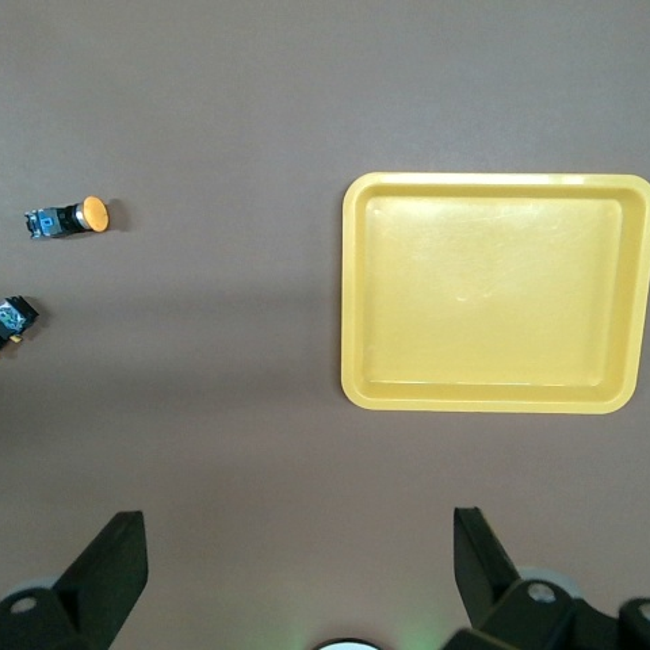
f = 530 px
**Question:** How wide does the yellow tray near (496, 287) measure?
**Answer:** About 33.3 centimeters, judging by the image.

